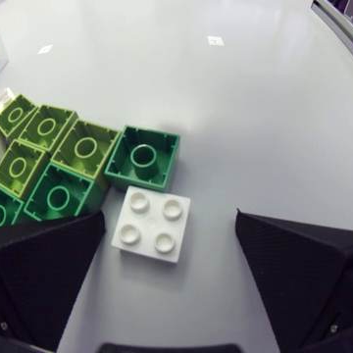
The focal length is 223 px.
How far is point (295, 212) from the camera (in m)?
0.118
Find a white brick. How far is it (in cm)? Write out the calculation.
Pixel: (152, 225)
Opposite edges: (119, 215), (184, 231)
Size in the image = √((184 - 119)² + (231 - 215)²) = 67 px
True size ≈ 3.1 cm
Depth = focal length × true size / size in the image = 223 × 3.1 / 67 = 10.3 cm
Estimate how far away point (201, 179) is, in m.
0.130
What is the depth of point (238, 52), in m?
0.194
